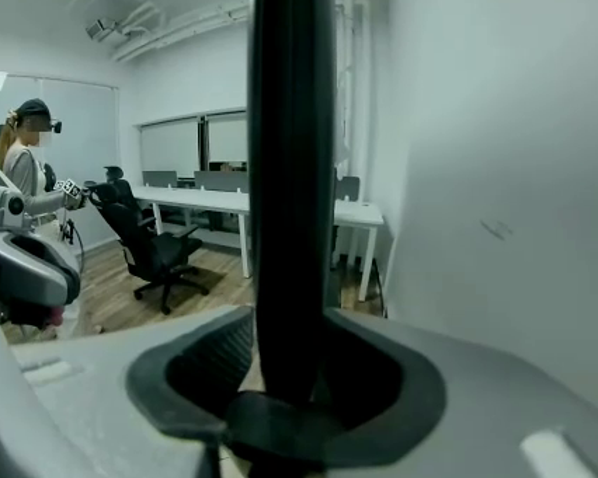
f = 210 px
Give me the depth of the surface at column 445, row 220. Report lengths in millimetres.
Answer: approx. 774 millimetres
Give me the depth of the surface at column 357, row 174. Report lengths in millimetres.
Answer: approx. 2180 millimetres
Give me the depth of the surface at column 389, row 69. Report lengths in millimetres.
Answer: approx. 1675 millimetres
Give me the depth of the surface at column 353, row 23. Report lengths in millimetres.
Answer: approx. 1524 millimetres
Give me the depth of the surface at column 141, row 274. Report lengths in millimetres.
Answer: approx. 1444 millimetres
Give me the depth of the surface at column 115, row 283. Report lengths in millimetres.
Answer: approx. 1911 millimetres
